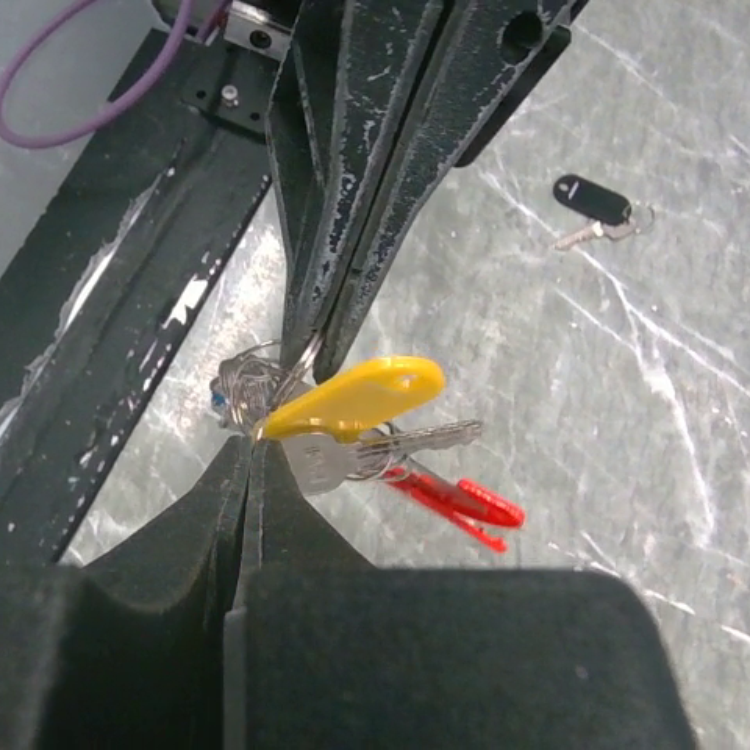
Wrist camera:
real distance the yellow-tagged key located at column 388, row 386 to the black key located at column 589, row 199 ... 342 millimeters.
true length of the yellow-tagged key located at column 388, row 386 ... 36 millimeters.
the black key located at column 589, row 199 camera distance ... 424 millimeters.
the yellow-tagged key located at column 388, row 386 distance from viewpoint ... 149 millimeters.
